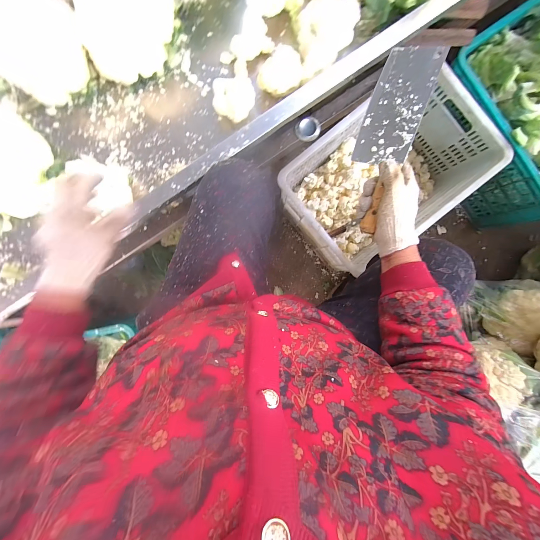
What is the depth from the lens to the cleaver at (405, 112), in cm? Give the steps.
Edges: (421, 46), (375, 164)
Real span across the line of sight ≈ 21.4 cm
Span in the image = √((421 - 375)² + (164 - 46)²) = 127 px
Focal length ≈ 250 px
Distance = focal length × real span / span in the image = 250 × 21.4 / 127 = 42.1 cm
